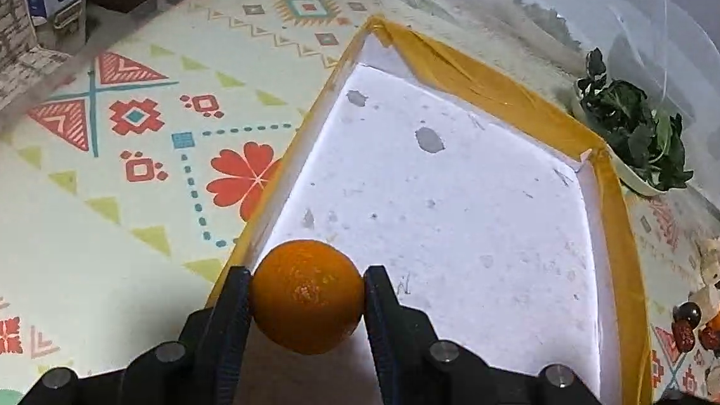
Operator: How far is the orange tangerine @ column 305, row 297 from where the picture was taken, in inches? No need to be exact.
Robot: ~4 inches
